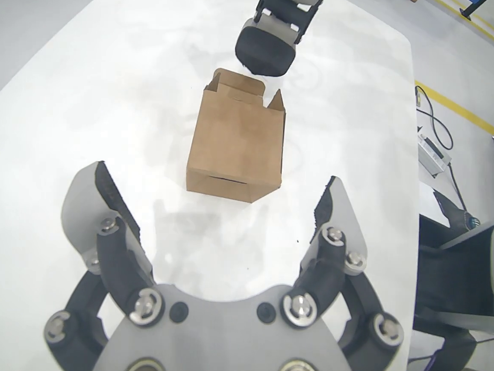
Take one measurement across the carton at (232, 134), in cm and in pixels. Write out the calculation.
Physical size ≈ 8.0 cm
Edge pixels: (195, 127), (283, 145)
Apparent size = √((283 − 195)² + (145 − 127)²) = 90 px
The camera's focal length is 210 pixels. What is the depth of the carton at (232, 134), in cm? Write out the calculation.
Depth = focal length × physical size ÷ apparent size = 210 × 8.0 ÷ 90 = 18.7 cm
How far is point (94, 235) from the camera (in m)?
0.08
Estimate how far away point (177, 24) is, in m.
0.32
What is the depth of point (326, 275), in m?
0.07
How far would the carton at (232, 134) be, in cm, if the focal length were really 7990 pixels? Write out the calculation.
Depth = focal length × physical size ÷ apparent size = 7990 × 8.0 ÷ 90 = 710.2 cm
